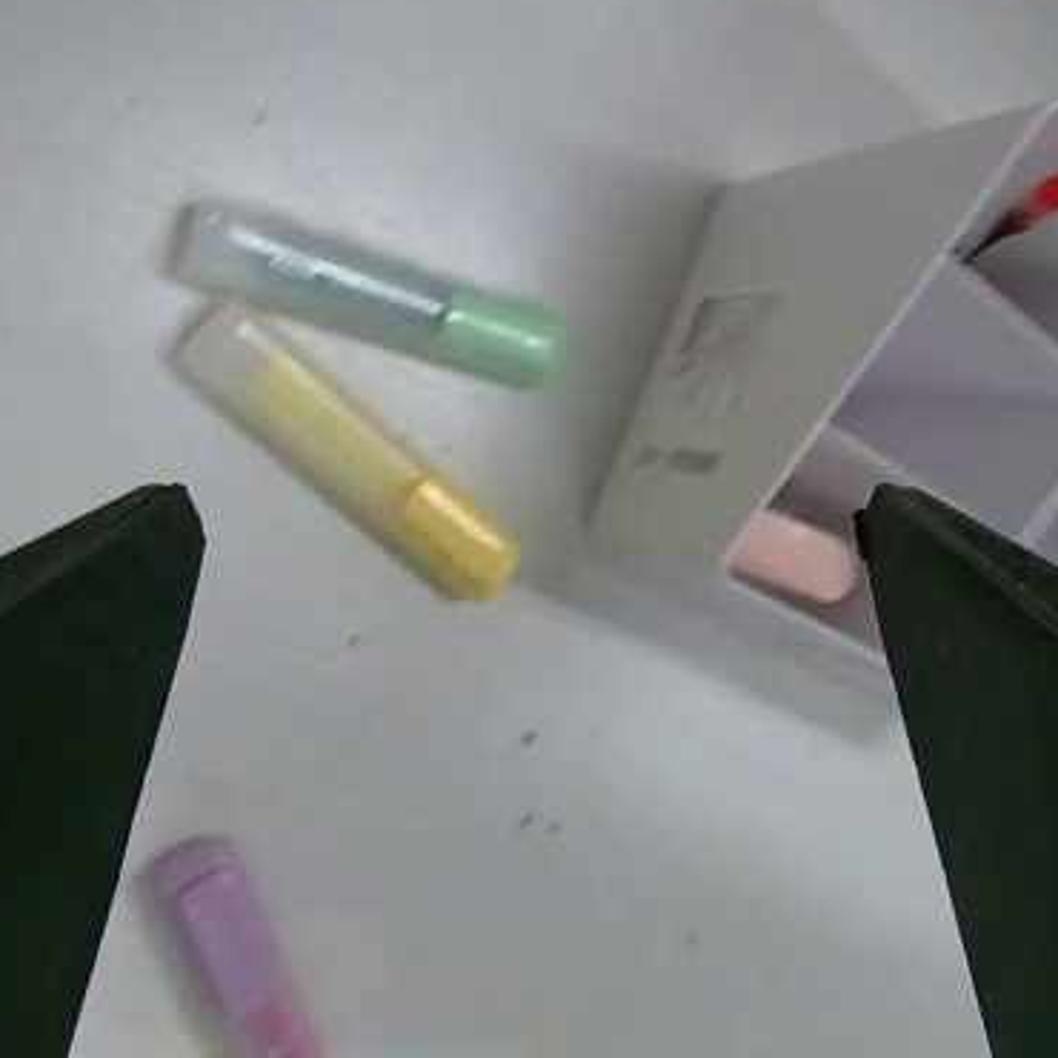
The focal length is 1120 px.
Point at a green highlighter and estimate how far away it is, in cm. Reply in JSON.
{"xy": [258, 258], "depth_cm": 29.9}
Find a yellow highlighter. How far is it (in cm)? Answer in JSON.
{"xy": [258, 378], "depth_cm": 30.1}
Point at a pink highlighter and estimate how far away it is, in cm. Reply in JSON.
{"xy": [201, 879], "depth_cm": 29.6}
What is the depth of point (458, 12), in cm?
34.2
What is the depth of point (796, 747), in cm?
42.2
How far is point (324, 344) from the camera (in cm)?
32.0
